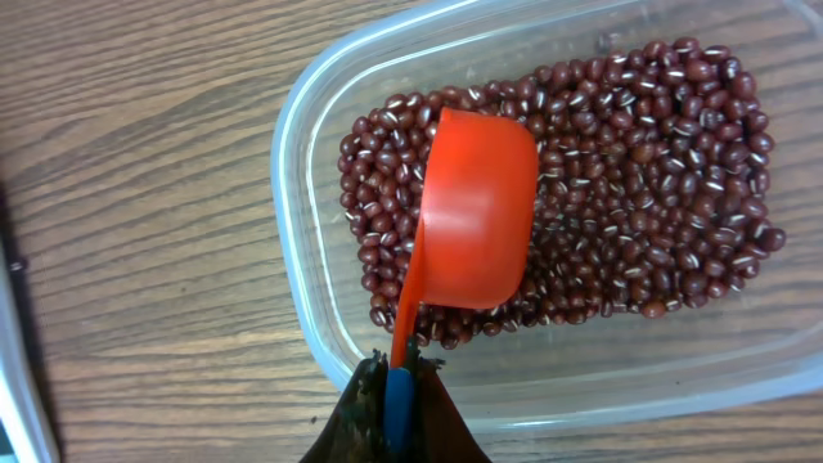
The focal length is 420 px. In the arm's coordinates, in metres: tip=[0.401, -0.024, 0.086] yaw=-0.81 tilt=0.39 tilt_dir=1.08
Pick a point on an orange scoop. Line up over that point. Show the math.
Orange scoop: pixel (467, 265)
Spot straight below the gripper: (427, 320)
Offset right in the image ~ 0.014 m
Offset up in the image ~ 0.024 m
Image right, in the arm's axes = (cos(yaw), sin(yaw)) = (cos(-0.81), sin(-0.81)) = (0.689, -0.724)
Image up, in the arm's axes = (-sin(yaw), cos(yaw)) = (0.724, 0.689)
Move = offset right * image right + offset up * image up = 0.014 * (0.689, -0.724) + 0.024 * (0.724, 0.689) = (0.027, 0.006) m
Target = tip + move = (0.401, -0.024) + (0.027, 0.006) = (0.428, -0.018) m
Distance to move = sqrt(0.027**2 + 0.006**2) = 0.028 m
Lined up before moving (within 0.02 m)? 0.028 >= 0.02, so no
